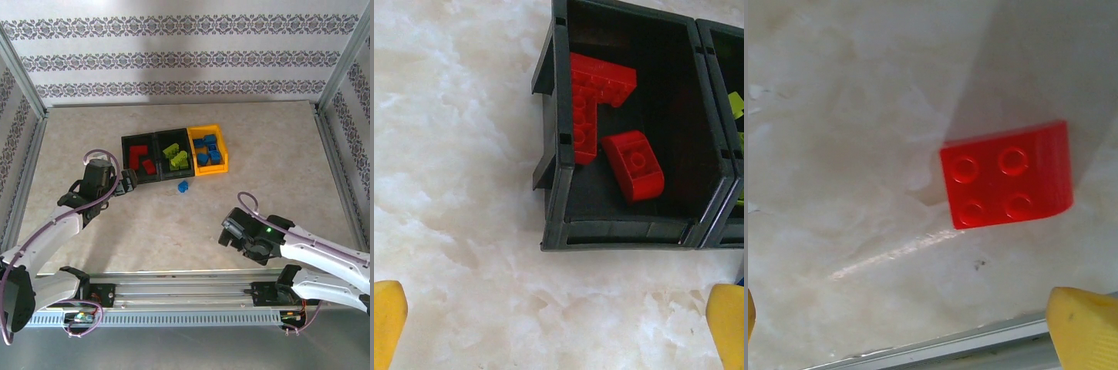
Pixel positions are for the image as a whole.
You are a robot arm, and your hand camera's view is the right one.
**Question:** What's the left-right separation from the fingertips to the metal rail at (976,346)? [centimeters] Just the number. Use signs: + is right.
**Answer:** 3.8

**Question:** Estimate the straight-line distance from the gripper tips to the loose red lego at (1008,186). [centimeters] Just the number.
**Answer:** 5.4

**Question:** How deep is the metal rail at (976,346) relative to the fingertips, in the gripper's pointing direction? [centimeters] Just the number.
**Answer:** 3.2

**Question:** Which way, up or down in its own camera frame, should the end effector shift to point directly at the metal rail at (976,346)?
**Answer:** down

